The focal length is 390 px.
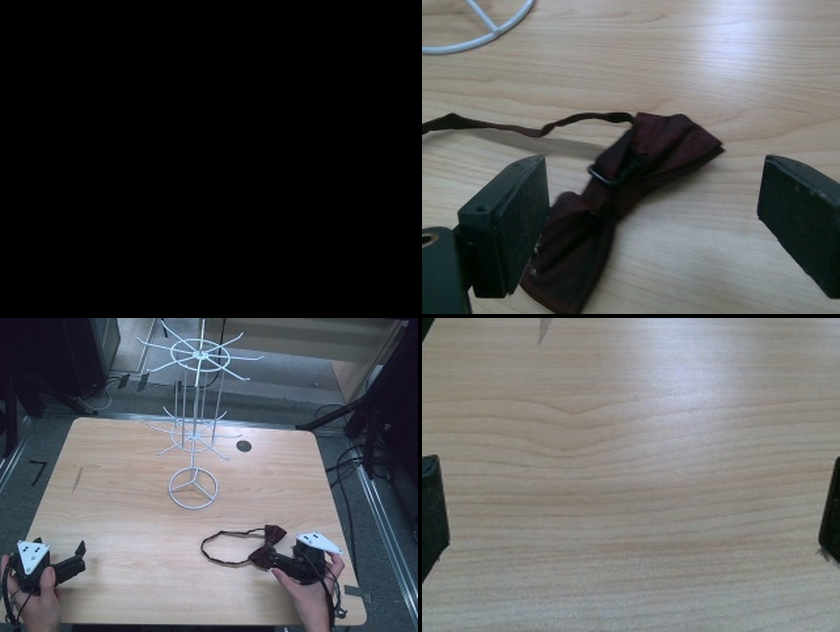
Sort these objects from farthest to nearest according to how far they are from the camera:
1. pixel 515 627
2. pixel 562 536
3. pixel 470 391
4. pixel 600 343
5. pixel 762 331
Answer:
pixel 762 331 → pixel 600 343 → pixel 470 391 → pixel 562 536 → pixel 515 627

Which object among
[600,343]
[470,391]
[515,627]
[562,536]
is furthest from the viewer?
[600,343]

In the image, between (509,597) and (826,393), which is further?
(826,393)

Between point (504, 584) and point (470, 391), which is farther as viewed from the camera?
point (470, 391)

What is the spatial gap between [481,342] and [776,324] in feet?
0.622

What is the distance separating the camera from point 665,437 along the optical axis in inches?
7.02

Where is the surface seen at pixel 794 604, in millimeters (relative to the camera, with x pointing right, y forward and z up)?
(52, 131, -42)

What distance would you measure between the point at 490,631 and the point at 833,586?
4.45 inches

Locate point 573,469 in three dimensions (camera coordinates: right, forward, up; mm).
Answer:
(-25, 161, 2)

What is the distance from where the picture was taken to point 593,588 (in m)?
0.128

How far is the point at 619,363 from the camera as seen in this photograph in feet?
0.709

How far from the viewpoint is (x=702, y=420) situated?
0.618 ft

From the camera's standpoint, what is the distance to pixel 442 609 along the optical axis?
0.119 m

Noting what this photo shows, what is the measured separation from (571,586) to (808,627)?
7.5cm

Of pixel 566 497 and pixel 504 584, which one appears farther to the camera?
pixel 566 497

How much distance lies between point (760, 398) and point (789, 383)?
0.024 metres

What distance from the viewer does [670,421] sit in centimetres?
18.6

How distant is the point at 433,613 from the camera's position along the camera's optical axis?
118mm

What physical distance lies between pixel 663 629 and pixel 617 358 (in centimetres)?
15.2

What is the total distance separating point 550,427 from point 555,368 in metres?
0.048

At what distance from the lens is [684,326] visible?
0.817ft

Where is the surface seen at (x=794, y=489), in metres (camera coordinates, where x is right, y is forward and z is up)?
(0.066, 0.163, -0.006)

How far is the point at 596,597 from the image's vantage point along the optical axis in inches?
4.96
